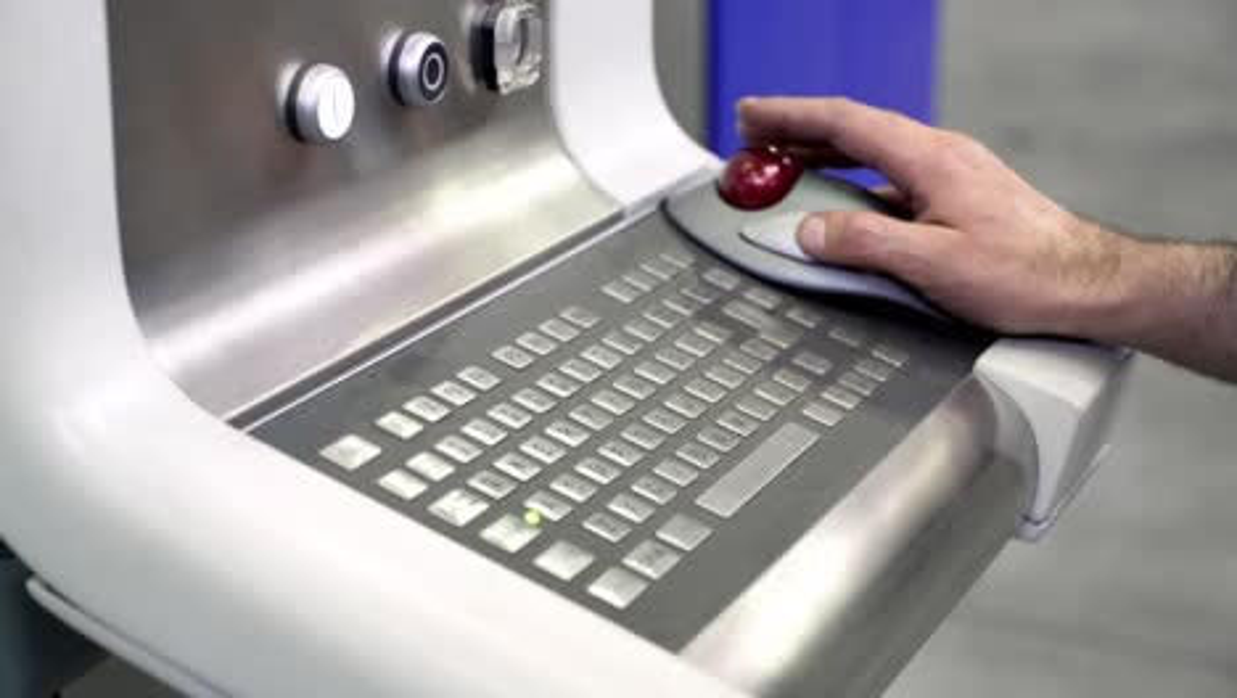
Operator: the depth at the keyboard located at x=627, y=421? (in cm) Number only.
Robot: 104.3
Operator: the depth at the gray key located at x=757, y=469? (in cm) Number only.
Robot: 103.3
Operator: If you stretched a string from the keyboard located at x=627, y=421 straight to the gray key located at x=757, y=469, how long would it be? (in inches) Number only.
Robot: 2.3
